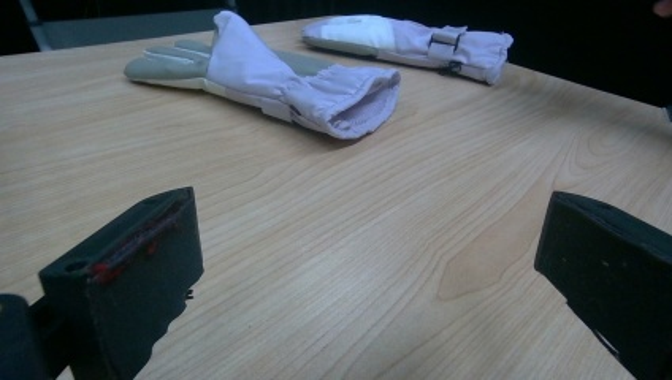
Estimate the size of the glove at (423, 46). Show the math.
Actual span ≈ 23.6 cm
Endpoints: (305, 29), (505, 59)
Span in the image = √((505 − 305)² + (59 − 29)²) = 202 px
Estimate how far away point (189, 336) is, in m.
0.13
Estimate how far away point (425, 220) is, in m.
0.19
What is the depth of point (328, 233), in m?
0.18
